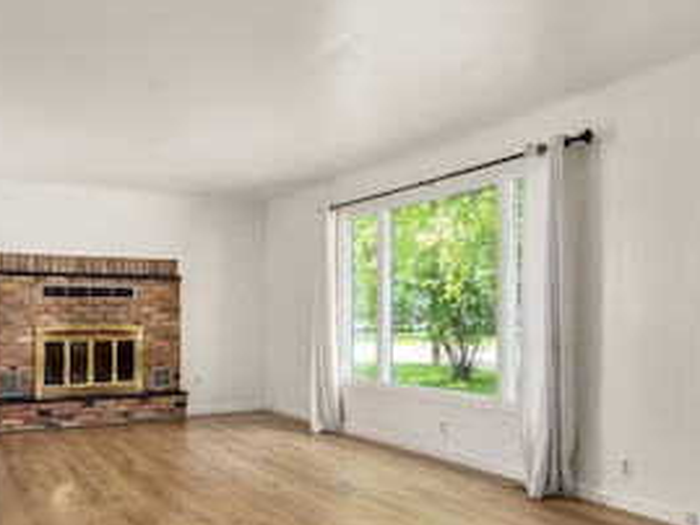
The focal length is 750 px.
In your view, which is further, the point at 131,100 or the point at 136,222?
the point at 136,222

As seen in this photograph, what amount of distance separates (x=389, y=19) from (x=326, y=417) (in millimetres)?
4627

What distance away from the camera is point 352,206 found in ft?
23.9

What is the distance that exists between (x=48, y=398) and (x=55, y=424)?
0.92ft

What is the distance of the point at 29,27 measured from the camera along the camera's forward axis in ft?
12.3

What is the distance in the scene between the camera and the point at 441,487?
4.87 metres

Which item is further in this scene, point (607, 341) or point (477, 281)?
point (477, 281)

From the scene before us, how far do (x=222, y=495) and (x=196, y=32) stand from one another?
274 centimetres

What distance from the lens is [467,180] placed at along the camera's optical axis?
227 inches

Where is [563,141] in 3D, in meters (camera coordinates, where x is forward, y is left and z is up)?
(4.68, -1.34, 0.74)

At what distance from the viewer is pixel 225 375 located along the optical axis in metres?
8.87

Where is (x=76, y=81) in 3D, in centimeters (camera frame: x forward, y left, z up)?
(461, 162, 106)

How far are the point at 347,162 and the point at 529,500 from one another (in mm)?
3597

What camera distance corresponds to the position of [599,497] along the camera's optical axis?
440 cm

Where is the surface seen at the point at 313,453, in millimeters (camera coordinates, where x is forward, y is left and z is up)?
(6121, 296, -1606)

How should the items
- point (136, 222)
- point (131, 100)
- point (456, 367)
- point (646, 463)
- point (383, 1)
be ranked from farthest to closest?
point (136, 222) > point (456, 367) > point (131, 100) > point (646, 463) > point (383, 1)

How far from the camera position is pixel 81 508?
437cm

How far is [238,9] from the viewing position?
3513mm

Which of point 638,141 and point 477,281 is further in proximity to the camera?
point 477,281

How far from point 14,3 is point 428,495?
3.50 meters

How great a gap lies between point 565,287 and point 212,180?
434cm

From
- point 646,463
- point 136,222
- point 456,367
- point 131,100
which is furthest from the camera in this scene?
point 136,222

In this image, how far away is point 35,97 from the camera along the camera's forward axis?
194 inches
